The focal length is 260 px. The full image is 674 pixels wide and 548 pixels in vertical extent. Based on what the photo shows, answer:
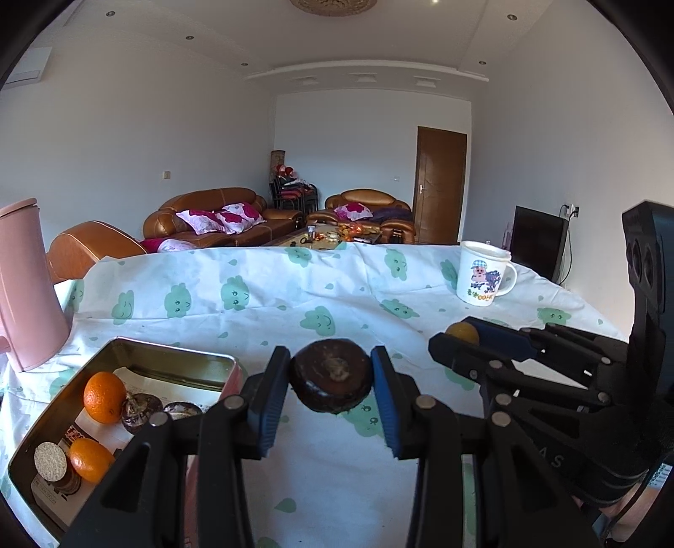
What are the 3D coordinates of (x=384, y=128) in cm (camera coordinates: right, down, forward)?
(93.7, -274.8, 374.6)

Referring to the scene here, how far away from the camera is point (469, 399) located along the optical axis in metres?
0.204

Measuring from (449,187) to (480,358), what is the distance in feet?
14.982

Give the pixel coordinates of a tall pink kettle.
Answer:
(25, 291)

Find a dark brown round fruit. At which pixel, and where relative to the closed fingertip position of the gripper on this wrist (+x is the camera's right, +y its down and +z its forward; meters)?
(332, 376), offset (0.001, 0.002, -0.026)

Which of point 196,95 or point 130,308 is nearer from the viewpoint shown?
point 130,308

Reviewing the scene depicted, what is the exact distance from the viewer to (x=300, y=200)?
4.020 m

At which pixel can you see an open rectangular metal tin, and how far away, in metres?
(169,363), 0.201 metres

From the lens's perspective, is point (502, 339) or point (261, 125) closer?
point (502, 339)

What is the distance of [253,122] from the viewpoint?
3536 mm

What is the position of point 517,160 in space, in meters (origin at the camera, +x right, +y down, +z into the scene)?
(2.161, -1.472, 2.114)

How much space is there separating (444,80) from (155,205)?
4.346 meters

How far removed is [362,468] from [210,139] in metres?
3.729

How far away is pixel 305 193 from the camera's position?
13.308 ft

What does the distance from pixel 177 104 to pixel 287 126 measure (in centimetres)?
247.3

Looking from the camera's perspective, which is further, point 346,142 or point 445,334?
point 346,142

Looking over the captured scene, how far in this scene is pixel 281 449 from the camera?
0.536 feet

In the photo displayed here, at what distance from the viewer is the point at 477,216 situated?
3.417 metres

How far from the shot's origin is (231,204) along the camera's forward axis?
2950 millimetres

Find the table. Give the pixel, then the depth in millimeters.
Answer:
(295, 498), 126 millimeters

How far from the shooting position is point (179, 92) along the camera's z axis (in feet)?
6.467

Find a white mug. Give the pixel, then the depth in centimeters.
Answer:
(485,276), 37.5 centimeters
